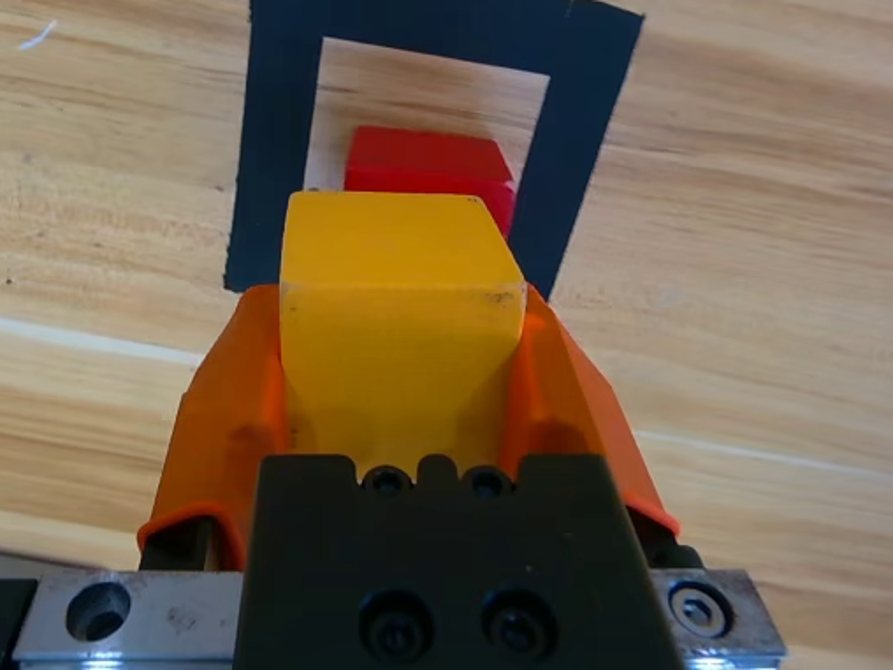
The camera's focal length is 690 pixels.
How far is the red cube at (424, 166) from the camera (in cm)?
17.9
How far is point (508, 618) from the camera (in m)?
0.068
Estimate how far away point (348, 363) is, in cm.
11.7
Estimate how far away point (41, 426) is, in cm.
25.1
